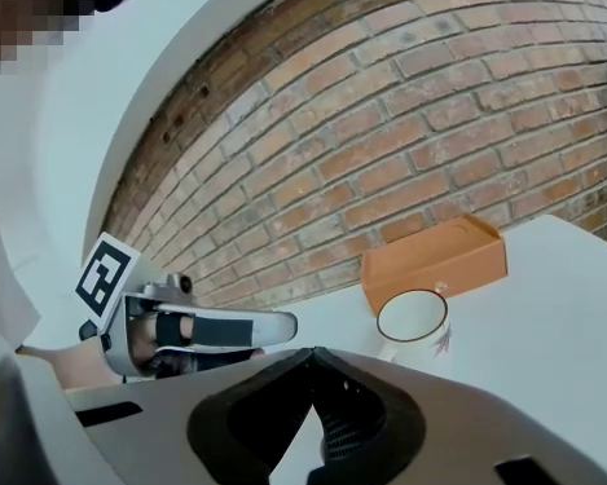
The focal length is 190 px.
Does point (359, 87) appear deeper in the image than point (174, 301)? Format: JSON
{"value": true}
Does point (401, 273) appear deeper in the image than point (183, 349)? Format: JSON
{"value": true}
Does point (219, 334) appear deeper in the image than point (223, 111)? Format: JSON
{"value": false}
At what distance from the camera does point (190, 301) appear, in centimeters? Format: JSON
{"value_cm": 17.5}
